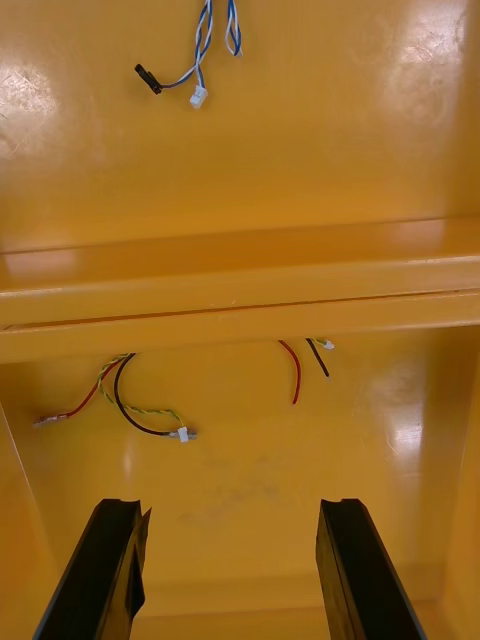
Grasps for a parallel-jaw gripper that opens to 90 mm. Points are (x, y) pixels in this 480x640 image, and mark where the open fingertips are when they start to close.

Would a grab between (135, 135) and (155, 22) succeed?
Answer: Yes

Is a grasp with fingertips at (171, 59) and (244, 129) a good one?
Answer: No

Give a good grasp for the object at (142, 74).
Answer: [[132, 105], [171, 59]]

